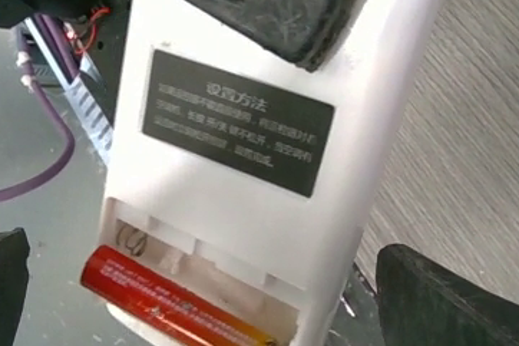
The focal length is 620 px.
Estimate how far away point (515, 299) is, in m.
0.312
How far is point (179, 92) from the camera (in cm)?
11.5
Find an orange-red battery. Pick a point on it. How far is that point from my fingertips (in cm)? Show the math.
Where the fingertips would meet: pixel (198, 249), depth ≈ 14.9 cm
Orange-red battery: pixel (205, 328), depth ≈ 12.6 cm
Ahead = object depth - fingertip depth = 12.6 - 14.9 = -2.3 cm
Right of the fingertips ≈ 0.2 cm
Down from the fingertips ≈ 1.3 cm
Straight-line distance = √(ahead² + right² + down²) = √((-2.3)² + 0.2² + 1.3²) = 2.6 cm
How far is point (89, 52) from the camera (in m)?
0.471
